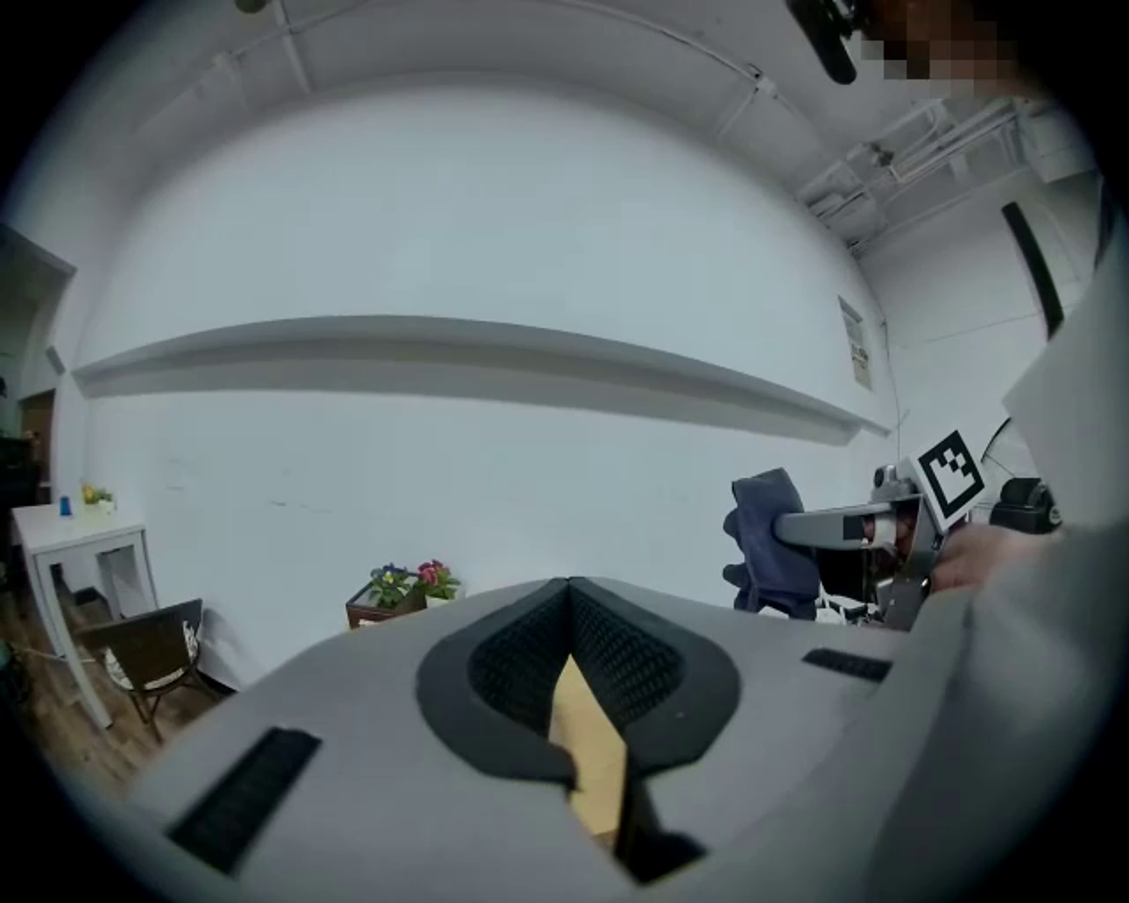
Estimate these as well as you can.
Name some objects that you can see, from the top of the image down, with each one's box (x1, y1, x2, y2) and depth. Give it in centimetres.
potted flower plant: [346, 559, 460, 628]; 49.5 cm
brown planter box: [346, 584, 427, 630]; 43.4 cm

